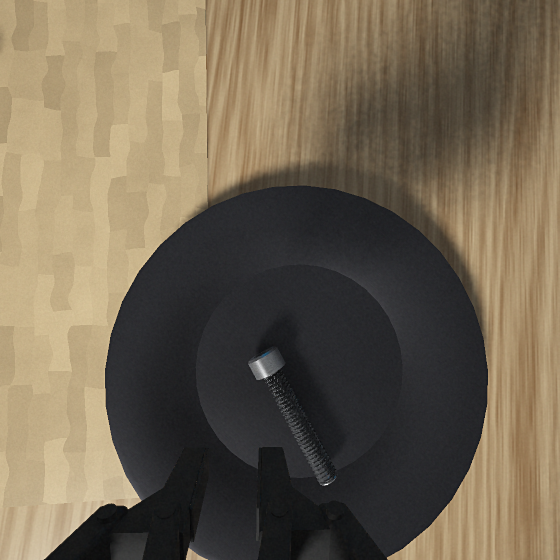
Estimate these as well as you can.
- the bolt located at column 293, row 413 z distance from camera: 17.5 cm
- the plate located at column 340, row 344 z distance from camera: 19.4 cm
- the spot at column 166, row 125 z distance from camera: 20.6 cm
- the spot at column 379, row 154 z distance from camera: 21.5 cm
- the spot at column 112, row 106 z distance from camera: 20.6 cm
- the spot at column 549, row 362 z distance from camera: 20.6 cm
